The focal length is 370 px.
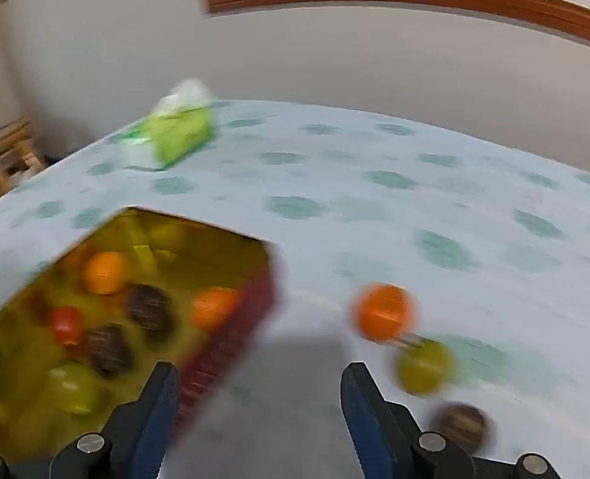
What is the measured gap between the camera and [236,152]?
53.5cm

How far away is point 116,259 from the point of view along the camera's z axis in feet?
0.977

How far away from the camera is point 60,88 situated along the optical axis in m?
1.626

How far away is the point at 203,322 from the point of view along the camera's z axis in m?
0.241

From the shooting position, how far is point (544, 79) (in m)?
0.573

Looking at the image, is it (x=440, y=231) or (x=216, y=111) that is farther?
(x=216, y=111)

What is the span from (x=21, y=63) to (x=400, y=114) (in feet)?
7.926

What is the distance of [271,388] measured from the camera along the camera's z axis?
225 millimetres

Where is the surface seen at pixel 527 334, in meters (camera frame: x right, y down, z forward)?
(0.183, 0.068, 0.241)

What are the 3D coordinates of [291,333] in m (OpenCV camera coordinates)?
(-0.002, 0.068, 0.262)

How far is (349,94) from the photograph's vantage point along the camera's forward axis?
0.855 metres

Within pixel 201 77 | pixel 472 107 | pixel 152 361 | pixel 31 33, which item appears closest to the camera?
pixel 152 361

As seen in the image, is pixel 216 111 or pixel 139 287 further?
pixel 216 111

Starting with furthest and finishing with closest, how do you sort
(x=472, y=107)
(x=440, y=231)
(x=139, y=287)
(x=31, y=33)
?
(x=31, y=33) > (x=472, y=107) > (x=440, y=231) > (x=139, y=287)

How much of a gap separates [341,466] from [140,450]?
0.495 ft

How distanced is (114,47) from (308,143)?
1.183 meters

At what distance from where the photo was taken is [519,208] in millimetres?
383

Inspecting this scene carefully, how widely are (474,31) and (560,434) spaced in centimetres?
73.3

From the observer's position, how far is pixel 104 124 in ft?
5.105

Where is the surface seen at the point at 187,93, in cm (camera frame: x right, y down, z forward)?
(-16.0, -22.9, 52.4)

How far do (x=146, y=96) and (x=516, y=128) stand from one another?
1.237 meters

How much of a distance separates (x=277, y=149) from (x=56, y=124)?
2.045 metres

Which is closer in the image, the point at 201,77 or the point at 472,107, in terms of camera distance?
the point at 472,107
